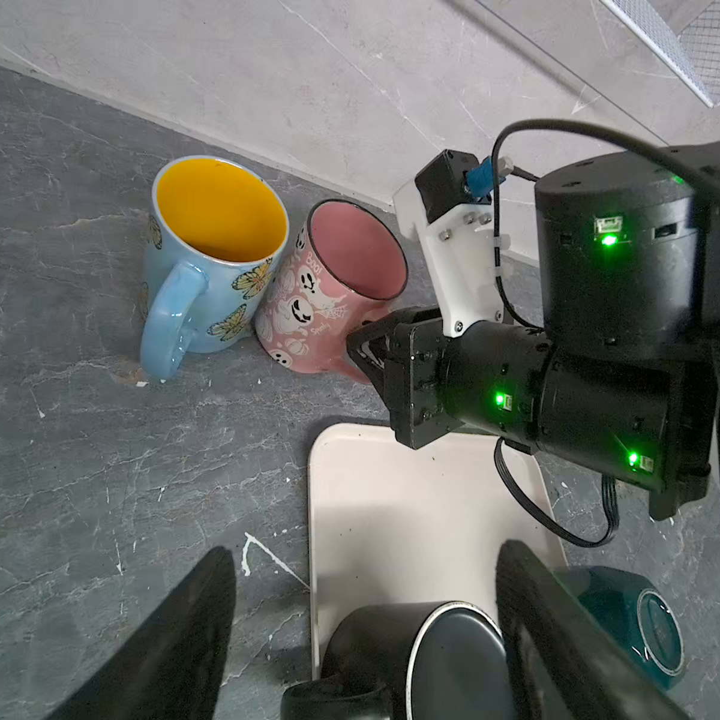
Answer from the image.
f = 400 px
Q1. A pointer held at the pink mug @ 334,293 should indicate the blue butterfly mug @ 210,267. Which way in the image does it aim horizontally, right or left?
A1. left

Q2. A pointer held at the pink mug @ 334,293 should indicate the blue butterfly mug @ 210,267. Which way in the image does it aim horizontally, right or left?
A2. left

